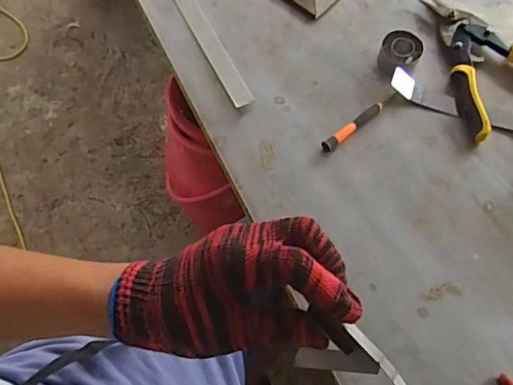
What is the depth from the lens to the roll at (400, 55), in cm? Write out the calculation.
Opposite edges: (389, 32), (389, 76)
Physical size across the view ≈ 5.8 cm
Size in the image = 76 - 32 = 44 px
Focal length ≈ 500 px
Depth = focal length * physical size / size in the image = 500 * 5.8 / 44 = 65.9 cm
